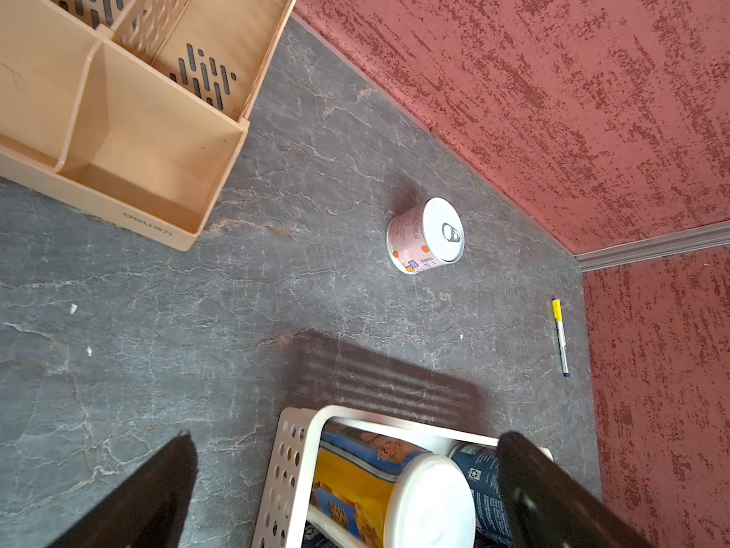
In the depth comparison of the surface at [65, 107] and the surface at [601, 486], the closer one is the surface at [65, 107].
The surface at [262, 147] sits 31.5 cm from the camera.
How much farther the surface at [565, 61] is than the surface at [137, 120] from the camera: 21.4 cm.
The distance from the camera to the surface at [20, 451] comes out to 17.5 cm.
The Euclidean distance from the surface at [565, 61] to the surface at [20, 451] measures 63.7 cm.
